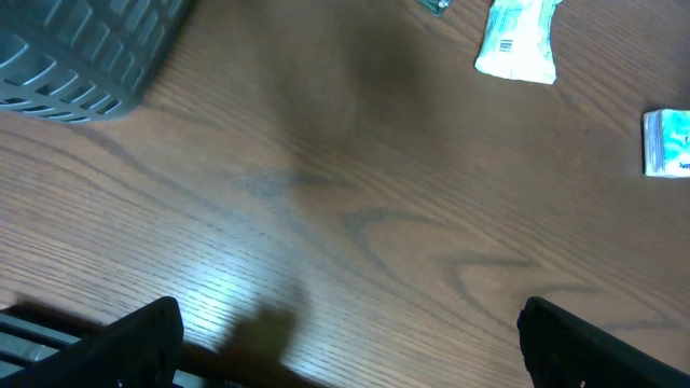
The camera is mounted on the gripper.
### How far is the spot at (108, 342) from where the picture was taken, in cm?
6.8

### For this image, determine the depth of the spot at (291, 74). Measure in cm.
33.4

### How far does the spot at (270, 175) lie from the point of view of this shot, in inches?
12.8

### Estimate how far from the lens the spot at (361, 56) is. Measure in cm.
34.9

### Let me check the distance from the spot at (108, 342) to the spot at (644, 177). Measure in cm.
53.5

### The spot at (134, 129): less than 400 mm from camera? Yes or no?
Yes

